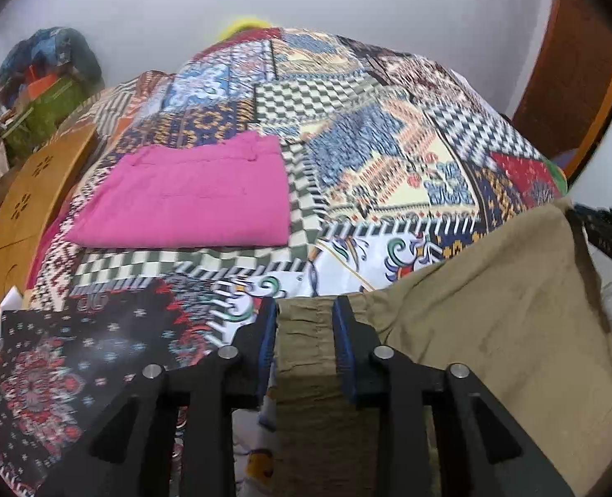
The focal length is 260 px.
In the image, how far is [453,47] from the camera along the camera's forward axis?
1042 mm

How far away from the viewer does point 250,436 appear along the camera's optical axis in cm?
11.2

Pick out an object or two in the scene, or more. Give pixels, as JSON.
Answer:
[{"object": "khaki pants", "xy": [489, 305]}]

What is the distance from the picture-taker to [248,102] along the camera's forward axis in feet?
1.14

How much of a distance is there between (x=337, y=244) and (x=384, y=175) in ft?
0.27

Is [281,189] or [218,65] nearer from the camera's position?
[281,189]

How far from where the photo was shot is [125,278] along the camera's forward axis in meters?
0.18

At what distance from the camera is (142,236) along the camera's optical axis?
19.3 centimetres

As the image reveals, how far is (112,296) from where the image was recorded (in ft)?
0.53

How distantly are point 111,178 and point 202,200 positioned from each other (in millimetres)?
146

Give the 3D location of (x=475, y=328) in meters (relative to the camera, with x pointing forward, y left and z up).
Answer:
(0.129, -0.107, -0.052)

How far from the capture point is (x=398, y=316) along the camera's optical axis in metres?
0.14

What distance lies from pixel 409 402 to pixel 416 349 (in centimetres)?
8.1

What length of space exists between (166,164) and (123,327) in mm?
198

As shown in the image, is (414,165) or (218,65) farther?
(218,65)

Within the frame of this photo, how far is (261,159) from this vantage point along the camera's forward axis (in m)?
0.26

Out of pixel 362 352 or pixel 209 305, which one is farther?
pixel 209 305

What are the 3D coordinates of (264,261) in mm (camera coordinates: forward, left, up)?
(200, 33, -10)
